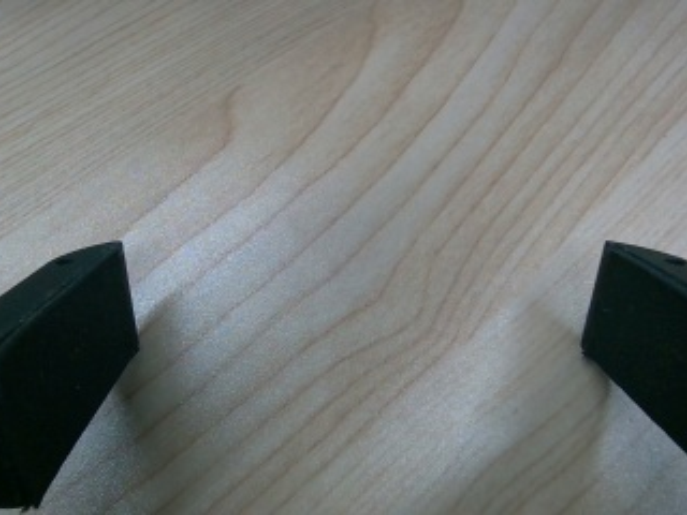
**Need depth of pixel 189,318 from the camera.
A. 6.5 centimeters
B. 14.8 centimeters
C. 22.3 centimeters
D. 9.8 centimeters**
D.

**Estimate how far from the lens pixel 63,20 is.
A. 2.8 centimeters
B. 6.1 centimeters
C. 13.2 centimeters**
C.

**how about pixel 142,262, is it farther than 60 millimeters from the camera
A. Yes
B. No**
A.

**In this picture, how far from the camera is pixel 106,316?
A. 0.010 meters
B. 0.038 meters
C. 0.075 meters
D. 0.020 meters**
C.

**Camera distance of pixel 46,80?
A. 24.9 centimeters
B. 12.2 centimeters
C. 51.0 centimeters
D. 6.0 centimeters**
B.

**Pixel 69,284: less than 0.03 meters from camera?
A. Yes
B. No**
B.

